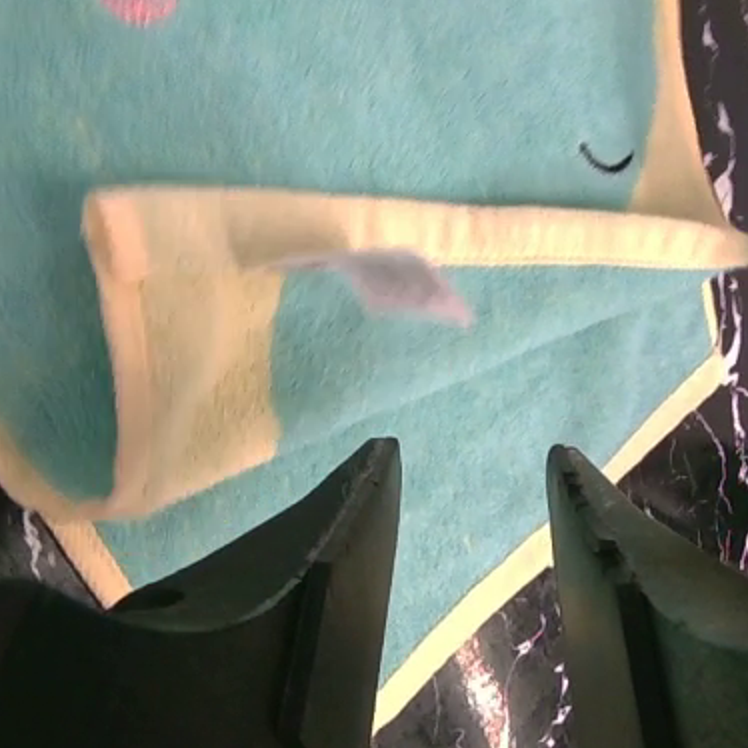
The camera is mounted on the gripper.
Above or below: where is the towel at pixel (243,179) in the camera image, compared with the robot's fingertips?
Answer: The towel at pixel (243,179) appears above the robot's fingertips in the camera image.
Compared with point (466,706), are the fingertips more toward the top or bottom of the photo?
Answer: The fingertips are closer to the top edge than point (466,706).
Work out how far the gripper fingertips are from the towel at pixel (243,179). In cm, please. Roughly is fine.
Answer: 8 cm away.
